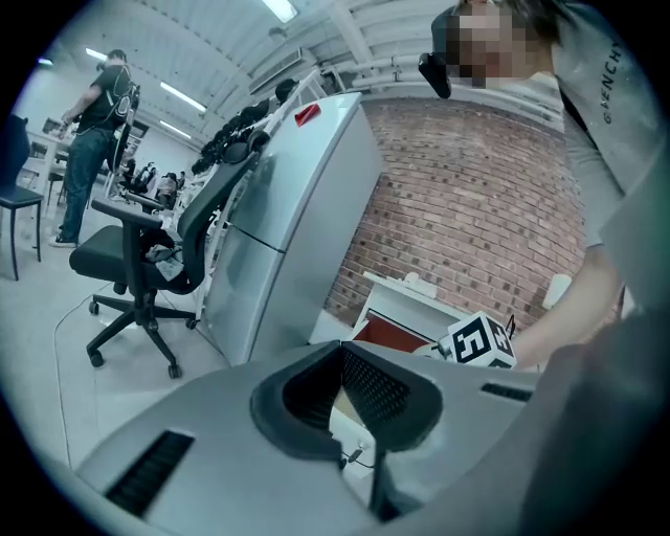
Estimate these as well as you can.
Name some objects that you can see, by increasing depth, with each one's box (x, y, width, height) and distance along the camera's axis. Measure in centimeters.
1. white table: [353, 272, 117, 69]; 34.2 cm
2. white refrigerator: [204, 93, 178, 272]; 58.2 cm

